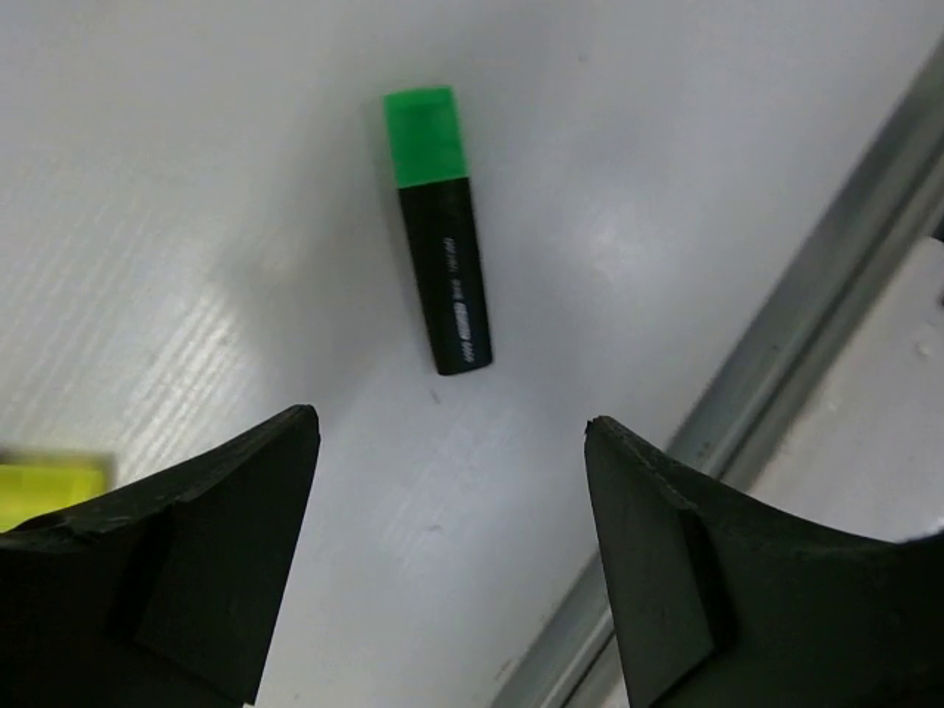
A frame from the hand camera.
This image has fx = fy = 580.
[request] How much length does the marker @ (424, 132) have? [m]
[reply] 0.103 meters
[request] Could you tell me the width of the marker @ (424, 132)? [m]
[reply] 0.024 meters
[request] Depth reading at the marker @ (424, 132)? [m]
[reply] 0.202 meters
